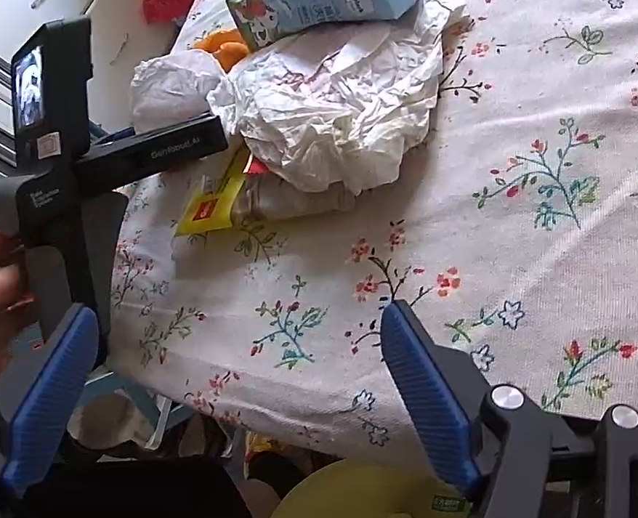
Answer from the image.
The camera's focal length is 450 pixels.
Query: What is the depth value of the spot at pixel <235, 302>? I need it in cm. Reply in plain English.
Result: The depth of the spot at pixel <235, 302> is 22.6 cm.
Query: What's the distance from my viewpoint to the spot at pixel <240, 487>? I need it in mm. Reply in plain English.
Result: The spot at pixel <240, 487> sits 504 mm from the camera.
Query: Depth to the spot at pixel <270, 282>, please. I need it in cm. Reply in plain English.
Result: The range from the camera to the spot at pixel <270, 282> is 21.8 cm.
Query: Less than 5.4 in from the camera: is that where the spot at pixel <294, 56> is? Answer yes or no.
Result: No.
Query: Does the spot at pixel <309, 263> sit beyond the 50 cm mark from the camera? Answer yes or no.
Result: No.
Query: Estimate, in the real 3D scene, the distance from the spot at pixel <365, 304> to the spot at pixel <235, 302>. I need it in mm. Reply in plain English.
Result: The direct distance between the spot at pixel <365, 304> and the spot at pixel <235, 302> works out to 74 mm.
